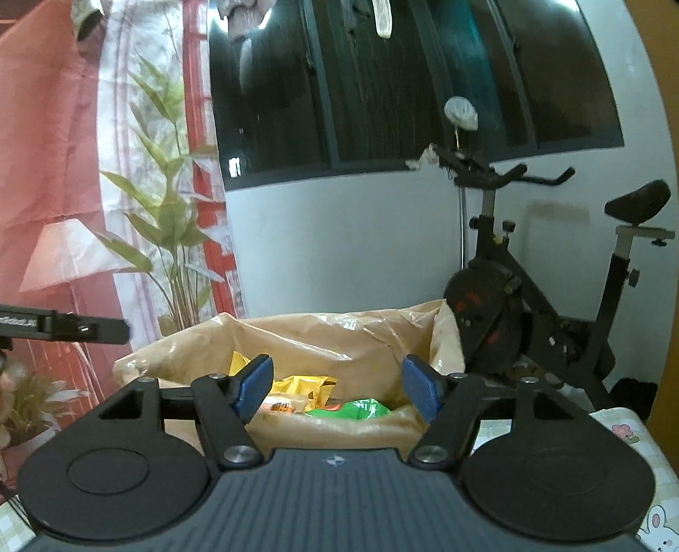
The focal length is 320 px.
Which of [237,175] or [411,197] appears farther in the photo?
[411,197]

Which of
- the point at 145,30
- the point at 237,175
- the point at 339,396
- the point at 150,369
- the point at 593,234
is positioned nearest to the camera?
the point at 150,369

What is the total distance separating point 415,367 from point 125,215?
2.381ft

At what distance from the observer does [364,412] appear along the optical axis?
0.31 m

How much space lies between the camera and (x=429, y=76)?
5.353 feet

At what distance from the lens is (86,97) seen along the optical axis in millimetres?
478

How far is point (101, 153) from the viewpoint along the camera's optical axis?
53.8 centimetres

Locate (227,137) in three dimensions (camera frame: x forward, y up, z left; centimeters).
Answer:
(129.8, 61.6, 49.4)

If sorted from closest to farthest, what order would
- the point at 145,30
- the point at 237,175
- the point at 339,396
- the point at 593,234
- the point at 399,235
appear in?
the point at 339,396
the point at 145,30
the point at 593,234
the point at 237,175
the point at 399,235

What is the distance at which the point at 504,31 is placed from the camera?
3.700ft

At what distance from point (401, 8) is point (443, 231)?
1471 mm

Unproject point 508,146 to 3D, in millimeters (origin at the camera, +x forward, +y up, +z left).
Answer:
(1426, 667, -871)

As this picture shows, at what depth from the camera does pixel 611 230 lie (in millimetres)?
879

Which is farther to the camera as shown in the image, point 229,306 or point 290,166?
point 290,166

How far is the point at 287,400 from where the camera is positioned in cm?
32.2

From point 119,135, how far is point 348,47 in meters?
1.41

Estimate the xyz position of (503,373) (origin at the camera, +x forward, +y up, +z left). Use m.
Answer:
(1.257, -0.421, -0.718)

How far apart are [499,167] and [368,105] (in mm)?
738

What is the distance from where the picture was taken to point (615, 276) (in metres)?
0.71

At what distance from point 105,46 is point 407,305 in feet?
5.05

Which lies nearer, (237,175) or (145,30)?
(145,30)

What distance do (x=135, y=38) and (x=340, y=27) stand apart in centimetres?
127.0

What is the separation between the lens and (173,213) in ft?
2.39
